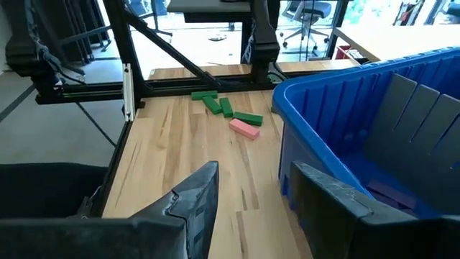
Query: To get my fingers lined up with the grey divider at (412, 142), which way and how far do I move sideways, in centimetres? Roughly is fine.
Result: right by 29
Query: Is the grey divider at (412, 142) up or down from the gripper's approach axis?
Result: down
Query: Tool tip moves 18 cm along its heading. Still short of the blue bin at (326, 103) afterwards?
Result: yes
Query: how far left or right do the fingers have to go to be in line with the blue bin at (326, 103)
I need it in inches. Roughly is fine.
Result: right by 5
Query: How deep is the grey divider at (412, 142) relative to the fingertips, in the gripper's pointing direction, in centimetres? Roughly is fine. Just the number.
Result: 26
